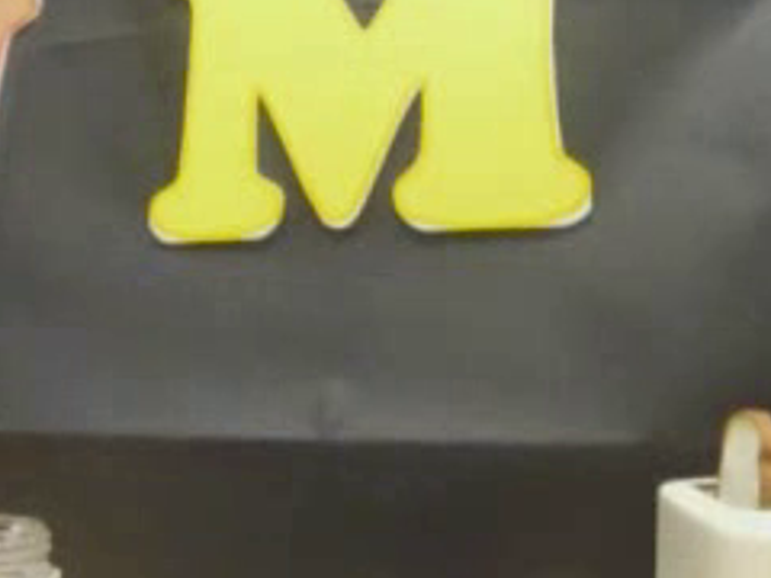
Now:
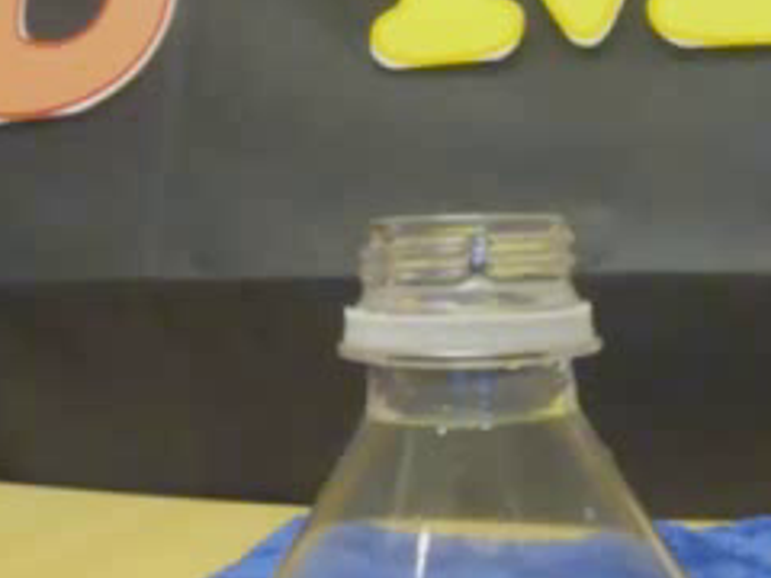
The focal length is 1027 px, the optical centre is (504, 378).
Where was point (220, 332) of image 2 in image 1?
[7, 476]
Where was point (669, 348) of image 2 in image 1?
[409, 506]
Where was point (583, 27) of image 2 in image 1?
[335, 210]
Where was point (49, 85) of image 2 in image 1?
out of view
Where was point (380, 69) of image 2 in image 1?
[157, 242]
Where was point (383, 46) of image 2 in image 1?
[160, 221]
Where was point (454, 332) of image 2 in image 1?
out of view
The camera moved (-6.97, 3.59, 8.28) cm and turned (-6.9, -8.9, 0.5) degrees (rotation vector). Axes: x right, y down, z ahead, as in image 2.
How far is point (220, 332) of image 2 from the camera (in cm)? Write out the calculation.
Same point in image 1: (7, 476)
Lens distortion: too large to triangulate
Depth by eye ~ 75.8 cm
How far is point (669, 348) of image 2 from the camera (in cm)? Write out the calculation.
Same point in image 1: (409, 506)
Lens distortion: too large to triangulate
Depth by eye ~ 66.1 cm
